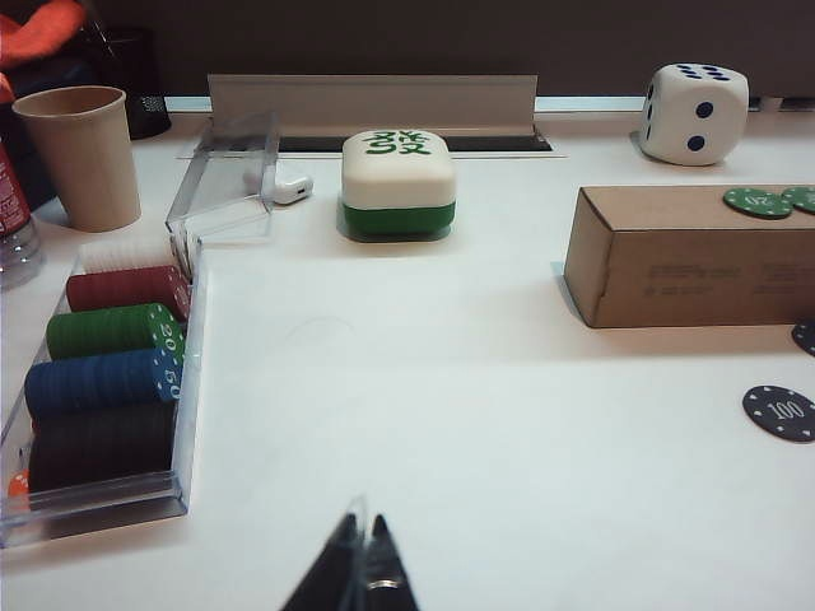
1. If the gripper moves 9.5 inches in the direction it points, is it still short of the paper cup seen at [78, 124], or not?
Yes.
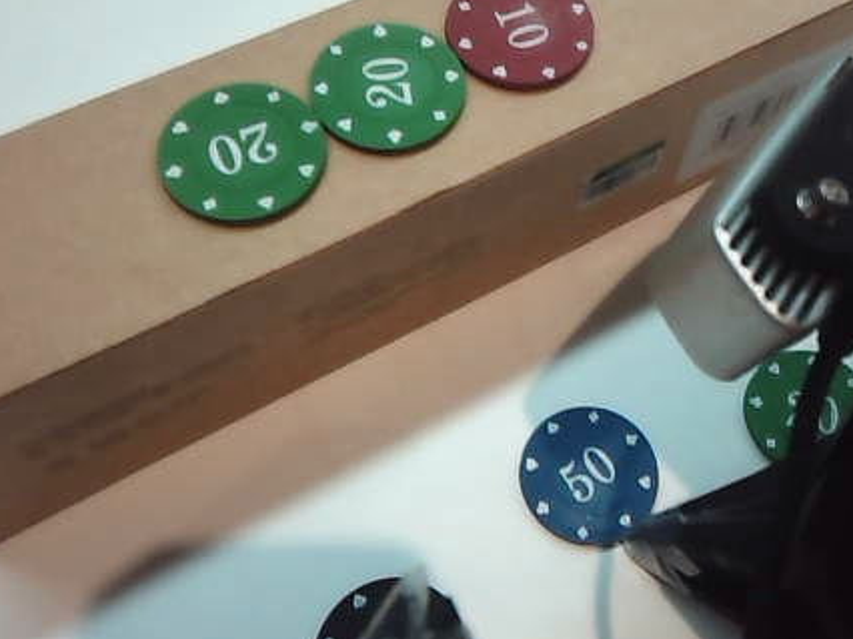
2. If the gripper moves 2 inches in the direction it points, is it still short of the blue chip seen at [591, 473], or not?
Yes.
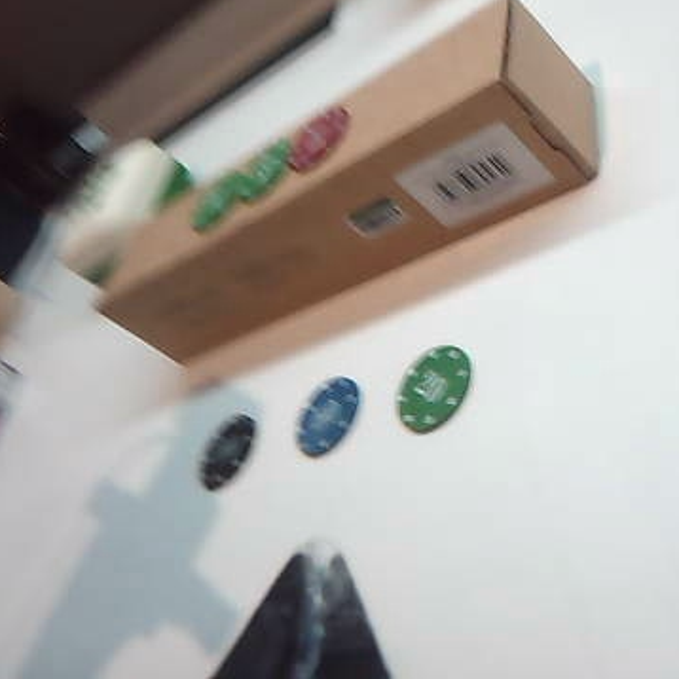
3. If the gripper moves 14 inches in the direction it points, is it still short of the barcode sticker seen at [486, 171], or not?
No.
